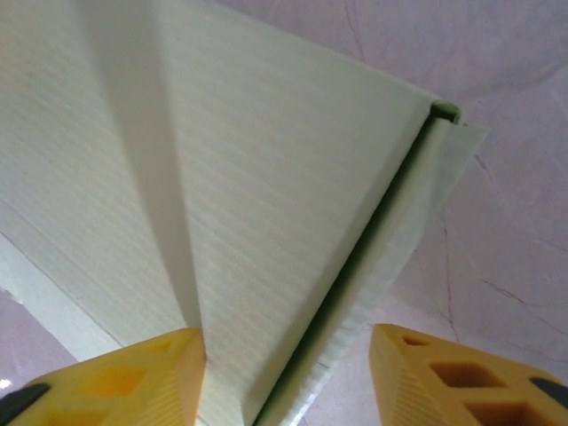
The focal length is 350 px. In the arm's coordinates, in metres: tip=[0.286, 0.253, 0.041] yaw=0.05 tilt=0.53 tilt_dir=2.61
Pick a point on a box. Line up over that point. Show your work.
Box: at (316, 161)
Spot straight below the gripper: (285, 345)
Offset right in the image ≈ 0.012 m
Offset up in the image ≈ 0.048 m
Image right, in the arm's axes = (cos(yaw), sin(yaw)) = (cos(0.05), sin(0.05)) = (0.999, 0.050)
Image up, in the arm's axes = (-sin(yaw), cos(yaw)) = (-0.050, 0.999)
Move = offset right × image right + offset up × image up = 0.012 × (0.999, 0.050) + 0.048 × (-0.050, 0.999) = (0.010, 0.049) m
New position = tip + move = (0.286, 0.253) + (0.010, 0.049) = (0.296, 0.302) m
Length of the move = √(0.010² + 0.049²) = 0.050 m
Lined up before the move (within 0.02 m)? 0.050 ≥ 0.02, so no
